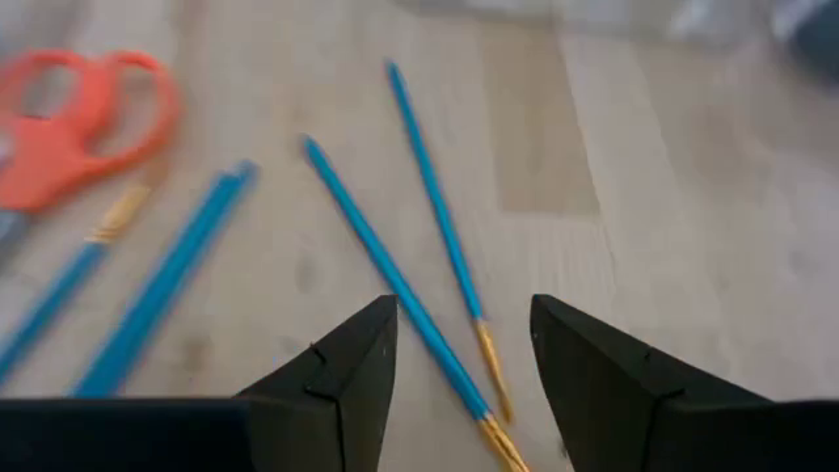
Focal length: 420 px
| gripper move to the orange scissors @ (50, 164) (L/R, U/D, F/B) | 149 mm to the left, 27 mm up, 59 mm forward. |
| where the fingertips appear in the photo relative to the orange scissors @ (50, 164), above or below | Below. |
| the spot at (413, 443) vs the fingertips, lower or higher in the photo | Lower. |
